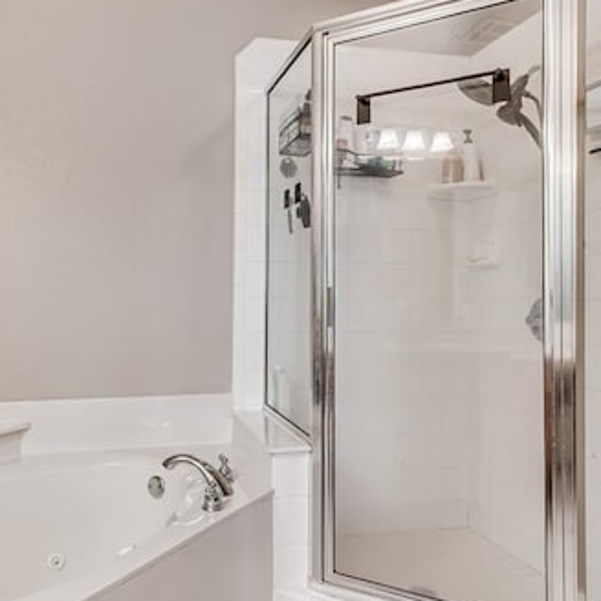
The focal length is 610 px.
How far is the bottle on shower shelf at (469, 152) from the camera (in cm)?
209.2
